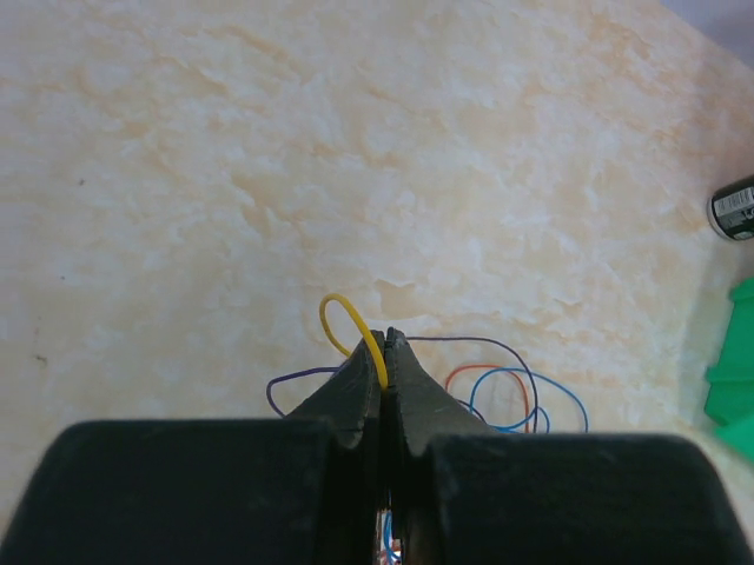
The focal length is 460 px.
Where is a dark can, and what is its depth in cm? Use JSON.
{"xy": [732, 205], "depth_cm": 42.7}
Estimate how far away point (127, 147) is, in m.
0.299
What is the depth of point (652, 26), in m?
0.498
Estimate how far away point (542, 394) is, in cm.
34.7
